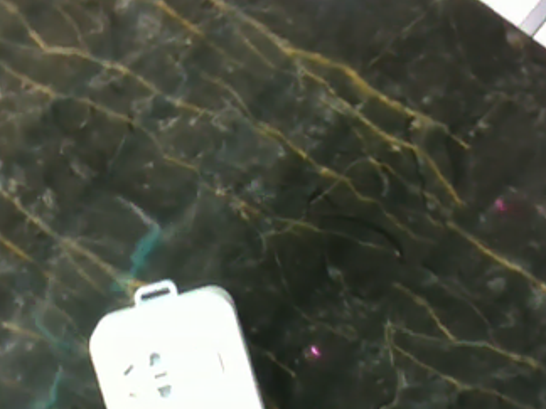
Find the depth of the spot at pixel (462, 53). Answer in centimeters.
38.4
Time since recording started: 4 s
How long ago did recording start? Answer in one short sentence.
Recording started 4 seconds ago.
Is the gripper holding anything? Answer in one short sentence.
No gripper can be seen holding anything in this photo.
Guess how far the power strip @ (174, 369) is from the lens. Answer in centimeters.
35.7
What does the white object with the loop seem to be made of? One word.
Plastic
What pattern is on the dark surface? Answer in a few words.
Gold marble-like veins
Tell me the distance from the camera to the spot at pixel (130, 165). Answer in centimeters.
37.7
